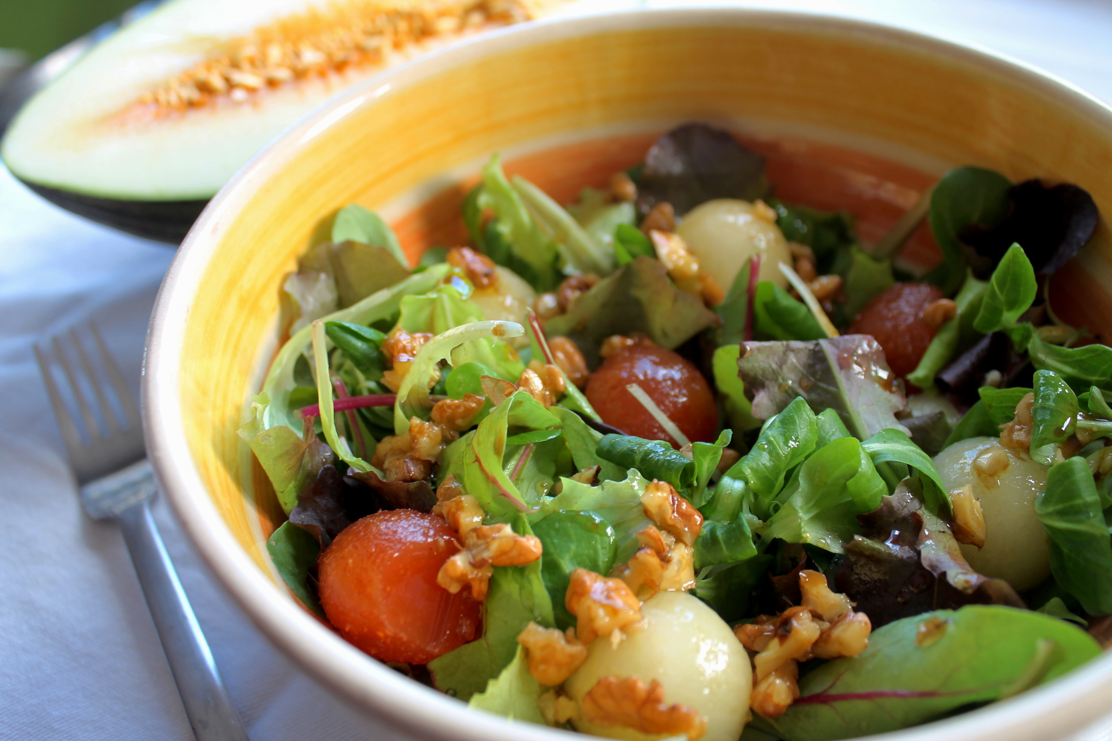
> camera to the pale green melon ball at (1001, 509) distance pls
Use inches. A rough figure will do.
Around 7 inches.
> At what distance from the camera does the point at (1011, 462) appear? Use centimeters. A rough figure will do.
Around 18 centimeters.
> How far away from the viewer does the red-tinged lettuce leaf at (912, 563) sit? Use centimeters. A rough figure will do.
Around 16 centimeters.
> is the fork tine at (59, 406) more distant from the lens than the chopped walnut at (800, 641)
Yes.
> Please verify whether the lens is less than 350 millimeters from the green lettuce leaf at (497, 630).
Yes.
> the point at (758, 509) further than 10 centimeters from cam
Yes.
